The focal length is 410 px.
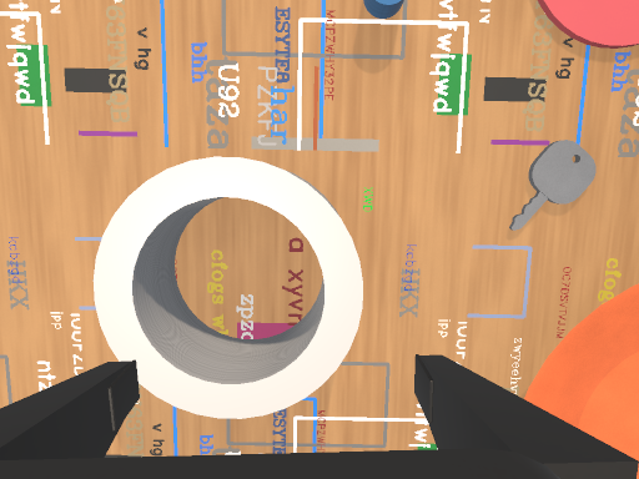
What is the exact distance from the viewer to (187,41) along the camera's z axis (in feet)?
0.636

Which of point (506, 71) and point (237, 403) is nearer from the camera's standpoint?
point (237, 403)

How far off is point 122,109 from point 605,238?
0.813ft

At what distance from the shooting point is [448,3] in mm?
191

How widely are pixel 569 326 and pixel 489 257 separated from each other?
5.7 cm

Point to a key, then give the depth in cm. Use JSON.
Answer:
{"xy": [557, 177], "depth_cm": 19.9}

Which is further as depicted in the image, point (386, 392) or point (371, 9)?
point (386, 392)

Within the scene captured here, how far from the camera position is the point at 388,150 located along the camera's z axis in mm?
201

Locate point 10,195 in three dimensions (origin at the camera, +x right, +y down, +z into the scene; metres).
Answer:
(-0.154, -0.022, 0.204)

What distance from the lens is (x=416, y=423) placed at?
221 mm

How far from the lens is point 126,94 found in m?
0.197

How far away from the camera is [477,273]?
0.687 ft

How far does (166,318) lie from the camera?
0.609ft

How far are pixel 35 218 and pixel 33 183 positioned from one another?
17mm

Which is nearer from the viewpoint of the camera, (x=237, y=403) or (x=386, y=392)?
(x=237, y=403)

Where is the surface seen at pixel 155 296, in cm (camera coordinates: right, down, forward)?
(-7.3, 2.5, 18.2)

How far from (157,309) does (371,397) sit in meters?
0.119

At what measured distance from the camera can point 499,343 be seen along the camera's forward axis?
0.704 feet
